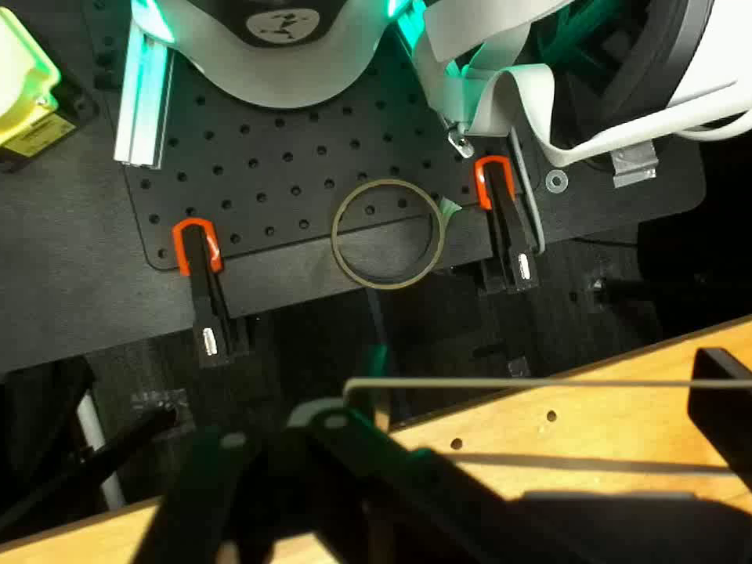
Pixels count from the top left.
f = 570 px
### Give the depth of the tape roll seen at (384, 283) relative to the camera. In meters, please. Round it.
0.44 m

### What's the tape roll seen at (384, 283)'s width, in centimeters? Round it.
9 cm

